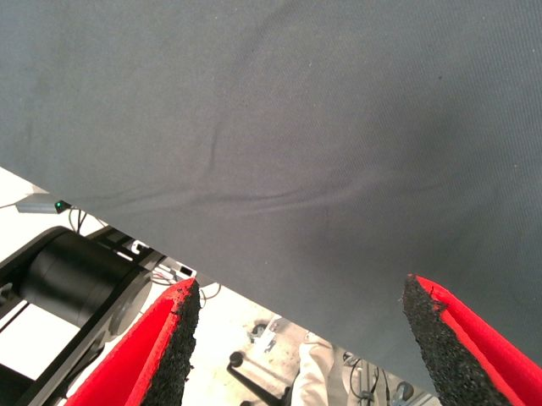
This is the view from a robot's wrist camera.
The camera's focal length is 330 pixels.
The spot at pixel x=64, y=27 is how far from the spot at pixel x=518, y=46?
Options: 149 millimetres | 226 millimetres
226 millimetres
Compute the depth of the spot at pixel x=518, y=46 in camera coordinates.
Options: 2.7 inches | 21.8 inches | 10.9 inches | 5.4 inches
5.4 inches
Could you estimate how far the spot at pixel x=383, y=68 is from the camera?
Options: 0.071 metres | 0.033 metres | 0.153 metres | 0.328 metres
0.153 metres
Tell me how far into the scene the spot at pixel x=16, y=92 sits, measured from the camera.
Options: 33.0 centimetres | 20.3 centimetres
20.3 centimetres
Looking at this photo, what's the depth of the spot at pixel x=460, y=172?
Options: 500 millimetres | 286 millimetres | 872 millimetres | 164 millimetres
164 millimetres
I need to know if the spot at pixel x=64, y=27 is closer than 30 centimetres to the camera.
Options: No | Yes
Yes
